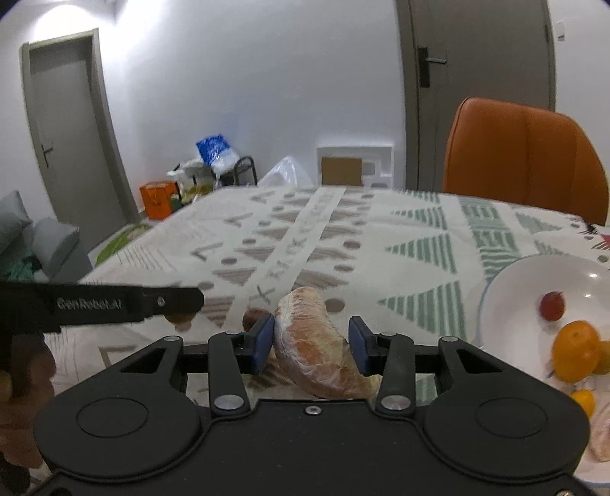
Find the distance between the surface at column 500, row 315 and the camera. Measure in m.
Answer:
It's roughly 0.16 metres from the lens.
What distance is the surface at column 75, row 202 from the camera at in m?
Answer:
The depth is 1.76 metres.
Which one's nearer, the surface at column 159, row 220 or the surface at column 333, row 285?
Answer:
It looks like the surface at column 333, row 285 is nearer.
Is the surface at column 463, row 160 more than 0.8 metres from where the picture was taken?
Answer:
No.
